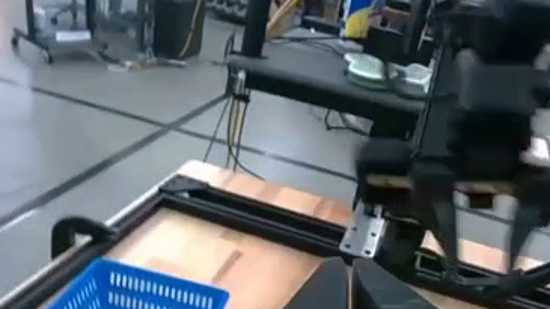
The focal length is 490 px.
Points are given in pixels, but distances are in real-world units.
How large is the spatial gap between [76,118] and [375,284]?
121.19 inches

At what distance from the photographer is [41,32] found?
383.1 cm

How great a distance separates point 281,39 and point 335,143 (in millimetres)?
1947

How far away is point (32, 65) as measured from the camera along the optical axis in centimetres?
362.0

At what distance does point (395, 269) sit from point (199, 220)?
292mm

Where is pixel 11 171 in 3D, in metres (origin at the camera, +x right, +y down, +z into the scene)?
(-1.207, 0.080, 2.307)

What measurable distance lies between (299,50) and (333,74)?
0.17 m

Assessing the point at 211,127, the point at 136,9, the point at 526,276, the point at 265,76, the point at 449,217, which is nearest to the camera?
the point at 449,217

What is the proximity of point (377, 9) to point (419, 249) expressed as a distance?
847 millimetres

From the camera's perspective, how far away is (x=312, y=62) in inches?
44.04

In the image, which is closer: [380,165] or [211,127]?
[380,165]

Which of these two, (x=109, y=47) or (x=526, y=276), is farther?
(x=109, y=47)

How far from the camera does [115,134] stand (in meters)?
2.82

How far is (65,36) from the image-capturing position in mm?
3824

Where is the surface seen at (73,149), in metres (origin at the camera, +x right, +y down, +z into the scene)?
(-1.032, -0.018, 2.576)

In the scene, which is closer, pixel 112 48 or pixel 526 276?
pixel 526 276

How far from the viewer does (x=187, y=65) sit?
13.813 ft

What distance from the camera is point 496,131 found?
0.32 meters

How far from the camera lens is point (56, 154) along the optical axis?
2519mm

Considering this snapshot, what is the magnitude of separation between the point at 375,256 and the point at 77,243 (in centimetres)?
39.3

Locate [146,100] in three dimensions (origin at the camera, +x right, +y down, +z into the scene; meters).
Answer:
(-0.855, -0.358, 3.382)

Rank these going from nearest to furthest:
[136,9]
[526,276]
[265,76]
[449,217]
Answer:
[449,217] < [526,276] < [265,76] < [136,9]

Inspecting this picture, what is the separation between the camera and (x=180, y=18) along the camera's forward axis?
13.647 feet
